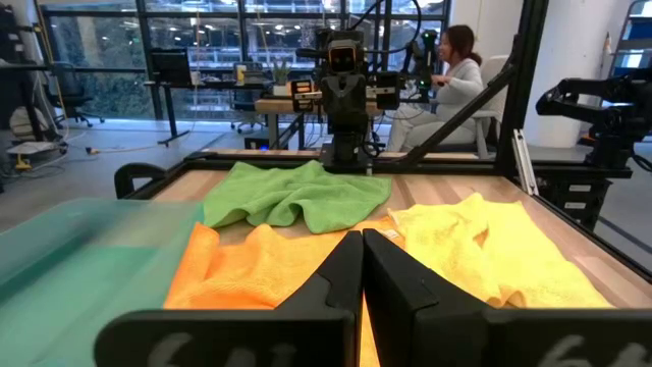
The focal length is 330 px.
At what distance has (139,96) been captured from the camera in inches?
169.03

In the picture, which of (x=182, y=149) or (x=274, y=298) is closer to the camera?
(x=274, y=298)

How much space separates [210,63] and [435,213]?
4.188 m

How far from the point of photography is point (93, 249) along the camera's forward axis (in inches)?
17.27

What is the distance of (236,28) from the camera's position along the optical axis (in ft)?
12.759

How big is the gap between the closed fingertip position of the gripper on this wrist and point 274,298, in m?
0.242

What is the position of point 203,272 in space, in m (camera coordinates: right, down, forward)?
(-0.142, 0.097, 0.371)

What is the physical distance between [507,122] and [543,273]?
16.49 inches

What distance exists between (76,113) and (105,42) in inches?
41.34

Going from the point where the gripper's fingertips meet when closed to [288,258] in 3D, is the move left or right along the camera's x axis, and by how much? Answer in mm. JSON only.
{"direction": "left", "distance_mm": 61}

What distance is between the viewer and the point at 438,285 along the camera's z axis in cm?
6.7

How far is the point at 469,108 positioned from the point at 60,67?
4934mm

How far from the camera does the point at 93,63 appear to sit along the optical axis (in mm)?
4177

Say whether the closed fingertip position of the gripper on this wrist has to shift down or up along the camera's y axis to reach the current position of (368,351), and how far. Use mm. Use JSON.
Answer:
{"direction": "down", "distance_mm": 125}

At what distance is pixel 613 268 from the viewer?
0.411m

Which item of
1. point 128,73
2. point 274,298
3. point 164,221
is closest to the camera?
point 274,298

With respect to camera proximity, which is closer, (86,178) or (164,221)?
(164,221)

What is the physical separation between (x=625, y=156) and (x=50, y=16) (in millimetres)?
5609

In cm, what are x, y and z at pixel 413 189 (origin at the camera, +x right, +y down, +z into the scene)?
(17.0, 0.4, 66.6)

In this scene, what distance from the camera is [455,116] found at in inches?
28.12

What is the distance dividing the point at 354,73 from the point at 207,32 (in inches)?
158.02

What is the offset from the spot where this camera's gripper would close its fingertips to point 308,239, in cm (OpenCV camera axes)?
(-3.9, 5.5, 36.0)

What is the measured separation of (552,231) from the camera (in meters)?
0.499

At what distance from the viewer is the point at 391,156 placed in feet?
2.710

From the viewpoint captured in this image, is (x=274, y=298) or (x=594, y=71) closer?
(x=274, y=298)

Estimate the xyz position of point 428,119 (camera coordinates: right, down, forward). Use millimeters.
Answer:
(649, -438, 2149)

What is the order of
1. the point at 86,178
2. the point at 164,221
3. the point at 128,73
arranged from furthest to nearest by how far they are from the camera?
the point at 128,73, the point at 86,178, the point at 164,221
